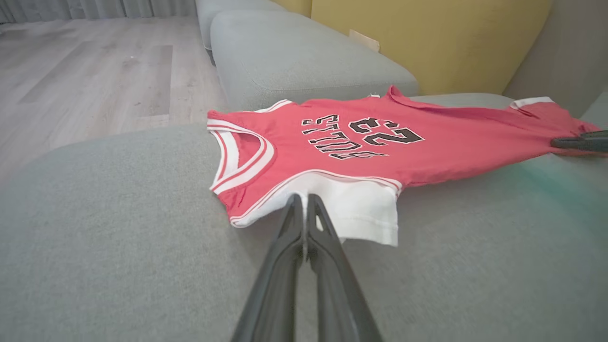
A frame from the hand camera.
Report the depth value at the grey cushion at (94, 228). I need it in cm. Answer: 21.3 cm
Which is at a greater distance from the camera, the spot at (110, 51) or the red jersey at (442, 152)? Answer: The spot at (110, 51)
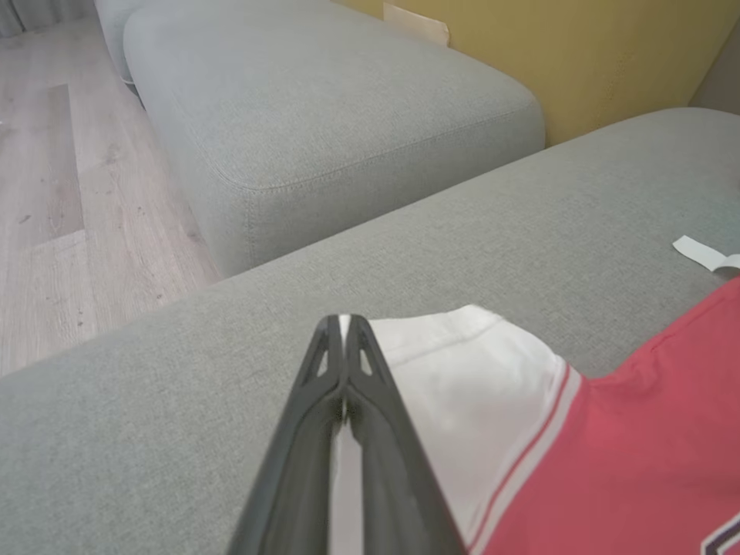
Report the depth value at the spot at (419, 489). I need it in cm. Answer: 5.8 cm
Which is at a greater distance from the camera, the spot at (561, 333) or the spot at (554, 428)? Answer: The spot at (561, 333)
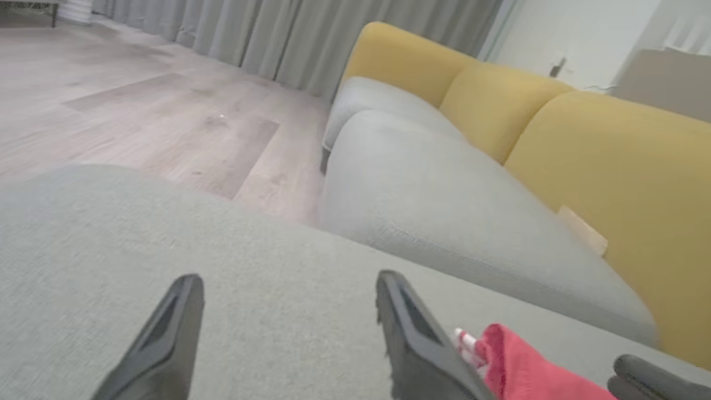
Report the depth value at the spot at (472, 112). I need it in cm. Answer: 230.0 cm
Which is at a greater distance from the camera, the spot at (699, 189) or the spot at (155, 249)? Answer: The spot at (699, 189)
